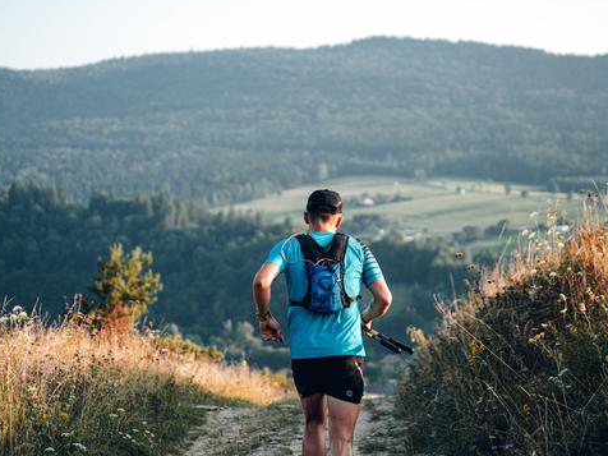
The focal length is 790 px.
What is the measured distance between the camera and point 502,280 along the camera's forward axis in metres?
8.85

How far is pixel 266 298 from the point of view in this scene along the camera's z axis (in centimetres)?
559

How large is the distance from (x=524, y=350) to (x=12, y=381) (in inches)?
187

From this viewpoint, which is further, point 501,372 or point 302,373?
point 501,372

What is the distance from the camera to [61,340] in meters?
8.86

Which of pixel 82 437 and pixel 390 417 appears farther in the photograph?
pixel 390 417

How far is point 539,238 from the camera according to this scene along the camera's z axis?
29.9 ft

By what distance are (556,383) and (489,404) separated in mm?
828

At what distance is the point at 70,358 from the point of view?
8692mm

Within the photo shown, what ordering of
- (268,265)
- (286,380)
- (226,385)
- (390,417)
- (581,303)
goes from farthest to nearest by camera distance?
(286,380) → (226,385) → (390,417) → (581,303) → (268,265)

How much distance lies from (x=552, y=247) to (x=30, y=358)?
18.8 ft

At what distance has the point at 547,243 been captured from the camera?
8694 mm

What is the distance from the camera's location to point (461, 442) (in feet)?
21.9

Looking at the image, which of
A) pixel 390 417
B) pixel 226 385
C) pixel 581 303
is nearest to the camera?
pixel 581 303

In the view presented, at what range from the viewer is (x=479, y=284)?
30.6 ft

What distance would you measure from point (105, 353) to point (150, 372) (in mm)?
688

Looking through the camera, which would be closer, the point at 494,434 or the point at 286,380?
the point at 494,434

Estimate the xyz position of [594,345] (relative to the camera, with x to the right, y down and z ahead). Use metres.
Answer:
(2.30, 0.93, 6.28)

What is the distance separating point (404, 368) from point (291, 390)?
877 centimetres

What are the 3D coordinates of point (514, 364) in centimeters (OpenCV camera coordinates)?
(190, 124, 715)

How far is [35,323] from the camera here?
899cm

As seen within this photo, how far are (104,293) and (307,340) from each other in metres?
22.3

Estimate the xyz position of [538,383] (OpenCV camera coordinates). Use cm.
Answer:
(188, 125, 636)
